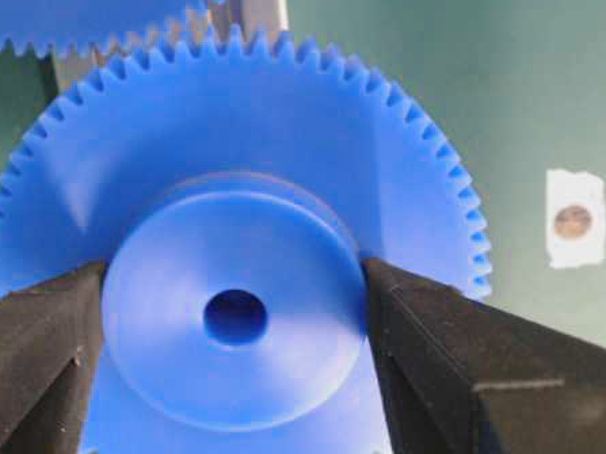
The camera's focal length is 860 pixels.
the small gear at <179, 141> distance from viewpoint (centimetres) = 16.0
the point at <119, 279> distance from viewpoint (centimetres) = 15.3
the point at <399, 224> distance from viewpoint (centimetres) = 16.6
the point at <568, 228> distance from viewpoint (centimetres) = 27.5
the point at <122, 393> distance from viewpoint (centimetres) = 16.6
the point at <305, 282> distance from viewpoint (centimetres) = 15.6
